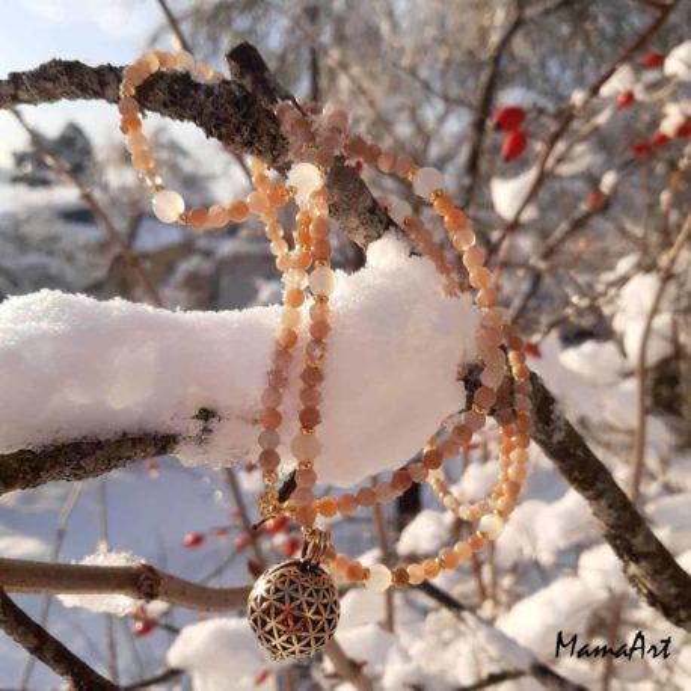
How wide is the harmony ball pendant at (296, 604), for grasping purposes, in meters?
0.018 m
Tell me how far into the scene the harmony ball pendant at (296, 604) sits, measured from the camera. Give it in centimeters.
22.2 cm
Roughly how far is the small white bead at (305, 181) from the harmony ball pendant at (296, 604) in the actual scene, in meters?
0.084 m
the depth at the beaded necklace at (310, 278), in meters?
0.214 m
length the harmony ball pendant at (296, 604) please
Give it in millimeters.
28 mm
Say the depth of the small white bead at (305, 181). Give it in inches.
8.5 in
